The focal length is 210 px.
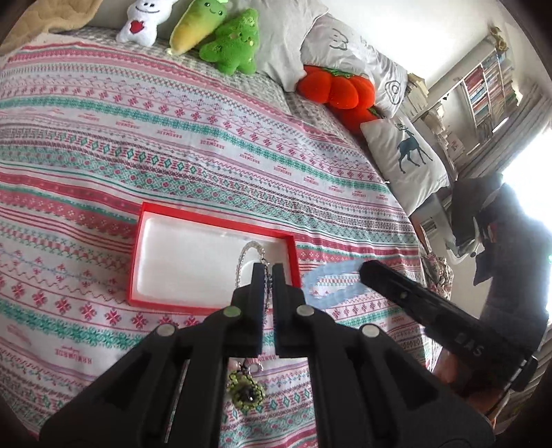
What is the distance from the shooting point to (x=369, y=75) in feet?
2.351

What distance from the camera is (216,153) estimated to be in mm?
313

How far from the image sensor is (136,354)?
0.163 feet

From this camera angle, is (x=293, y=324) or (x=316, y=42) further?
(x=316, y=42)

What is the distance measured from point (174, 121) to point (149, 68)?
135 mm

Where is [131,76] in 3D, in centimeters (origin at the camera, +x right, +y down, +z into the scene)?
(-23.2, -24.2, 24.8)

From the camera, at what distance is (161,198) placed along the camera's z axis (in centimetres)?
23.3

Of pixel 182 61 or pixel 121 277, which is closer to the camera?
pixel 121 277

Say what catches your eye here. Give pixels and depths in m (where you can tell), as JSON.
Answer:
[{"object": "bookshelf", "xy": [482, 86]}, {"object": "pale blue bead bracelet", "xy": [323, 272]}, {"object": "deer cushion", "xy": [407, 151], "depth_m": 0.668}, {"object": "thin clear-bead bracelet", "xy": [240, 265]}]

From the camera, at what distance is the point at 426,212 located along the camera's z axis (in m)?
0.743

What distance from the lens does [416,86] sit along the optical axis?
2.644 ft

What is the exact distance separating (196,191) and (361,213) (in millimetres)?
384

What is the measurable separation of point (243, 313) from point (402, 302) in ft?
0.332

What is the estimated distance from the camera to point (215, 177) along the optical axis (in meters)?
0.292

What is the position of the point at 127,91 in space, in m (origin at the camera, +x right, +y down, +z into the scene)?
(-0.228, -0.207, 0.246)

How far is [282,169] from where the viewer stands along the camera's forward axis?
0.396 m

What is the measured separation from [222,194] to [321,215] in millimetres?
212

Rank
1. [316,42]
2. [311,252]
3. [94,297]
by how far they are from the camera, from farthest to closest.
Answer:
[316,42] → [311,252] → [94,297]
